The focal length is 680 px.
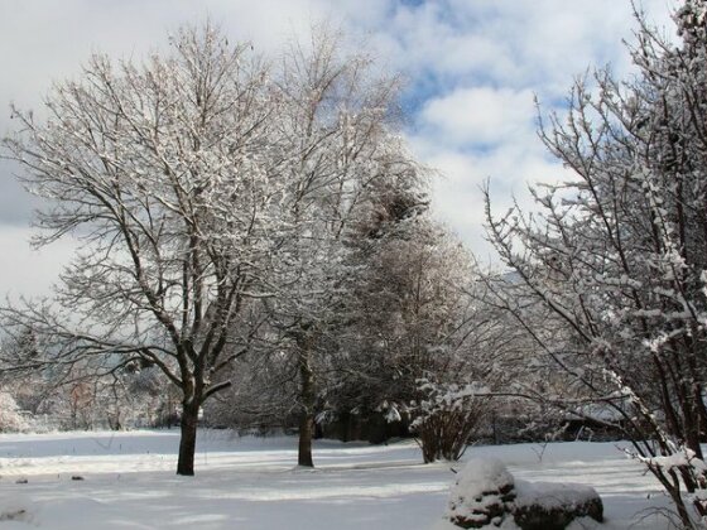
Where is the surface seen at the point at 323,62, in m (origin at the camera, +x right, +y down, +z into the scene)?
(-0.75, -5.12, 17.14)

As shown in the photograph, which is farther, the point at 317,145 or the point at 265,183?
the point at 317,145

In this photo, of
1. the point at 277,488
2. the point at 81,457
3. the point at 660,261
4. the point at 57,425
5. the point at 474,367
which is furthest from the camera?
the point at 57,425

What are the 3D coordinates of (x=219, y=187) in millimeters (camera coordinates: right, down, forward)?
(-2421, -1398, 12225)

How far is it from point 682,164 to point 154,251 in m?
9.83

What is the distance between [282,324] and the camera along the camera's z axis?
44.2 feet

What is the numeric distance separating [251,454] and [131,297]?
40.3 ft

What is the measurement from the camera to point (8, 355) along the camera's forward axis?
1252 centimetres

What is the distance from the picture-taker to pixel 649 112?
5.68 m

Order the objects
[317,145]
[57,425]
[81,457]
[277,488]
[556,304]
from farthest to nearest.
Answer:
[57,425] → [81,457] → [317,145] → [277,488] → [556,304]

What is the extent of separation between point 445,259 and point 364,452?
8696 millimetres

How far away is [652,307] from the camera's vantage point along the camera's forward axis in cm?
519

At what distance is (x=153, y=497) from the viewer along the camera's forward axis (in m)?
9.21

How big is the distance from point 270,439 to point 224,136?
21.4m

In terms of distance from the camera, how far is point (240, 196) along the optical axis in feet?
40.1

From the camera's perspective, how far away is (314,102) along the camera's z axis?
1642 centimetres

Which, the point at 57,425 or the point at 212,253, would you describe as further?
the point at 57,425

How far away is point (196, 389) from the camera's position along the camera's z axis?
1337 centimetres

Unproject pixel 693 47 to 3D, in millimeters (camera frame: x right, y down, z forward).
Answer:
(2444, -1565, 4868)

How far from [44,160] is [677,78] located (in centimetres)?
1082

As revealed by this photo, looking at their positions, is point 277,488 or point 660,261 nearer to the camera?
point 660,261

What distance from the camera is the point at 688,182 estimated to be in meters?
5.51

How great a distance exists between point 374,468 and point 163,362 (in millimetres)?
5179
